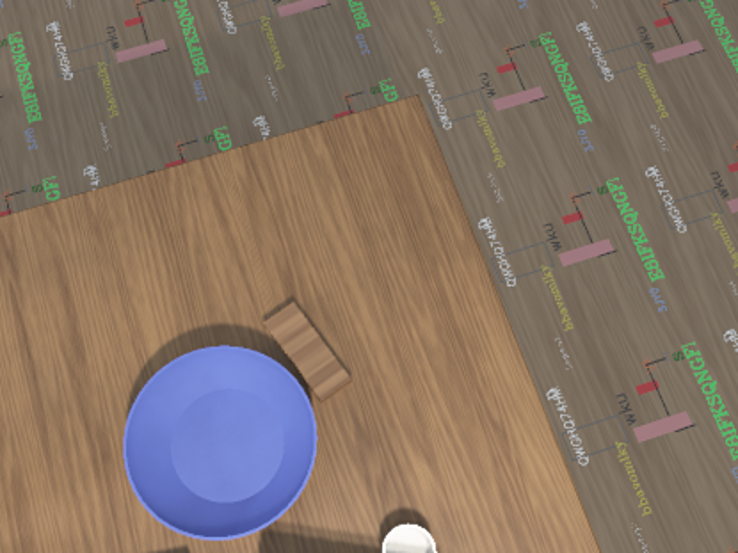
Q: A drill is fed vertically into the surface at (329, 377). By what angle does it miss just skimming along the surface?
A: 89°
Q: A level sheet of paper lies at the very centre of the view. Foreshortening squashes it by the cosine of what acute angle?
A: 20°
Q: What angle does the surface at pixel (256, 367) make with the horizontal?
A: 54°
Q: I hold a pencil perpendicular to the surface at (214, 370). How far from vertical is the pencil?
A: 47°
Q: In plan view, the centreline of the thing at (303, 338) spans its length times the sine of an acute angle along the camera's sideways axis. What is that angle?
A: 40°
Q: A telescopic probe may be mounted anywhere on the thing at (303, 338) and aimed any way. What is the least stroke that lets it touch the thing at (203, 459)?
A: 0.016 m
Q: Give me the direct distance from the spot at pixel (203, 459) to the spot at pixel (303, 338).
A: 0.094 m
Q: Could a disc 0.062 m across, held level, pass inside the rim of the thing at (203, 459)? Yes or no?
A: yes
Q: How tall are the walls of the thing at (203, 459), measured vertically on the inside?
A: 0.024 m
